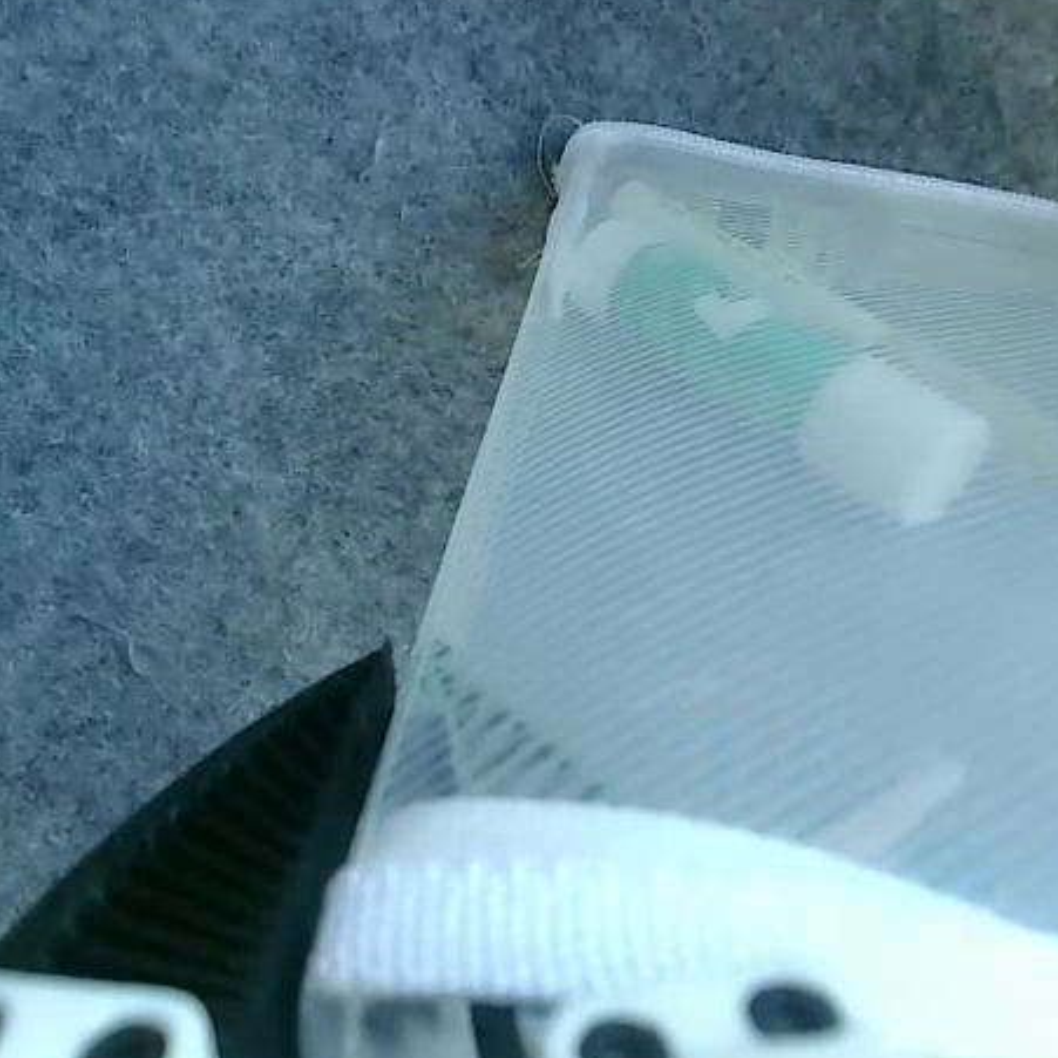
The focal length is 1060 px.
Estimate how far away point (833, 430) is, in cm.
25.3
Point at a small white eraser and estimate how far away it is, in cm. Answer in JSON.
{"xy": [897, 446], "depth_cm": 25.4}
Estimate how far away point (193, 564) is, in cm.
25.1
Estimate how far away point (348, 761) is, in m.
0.116
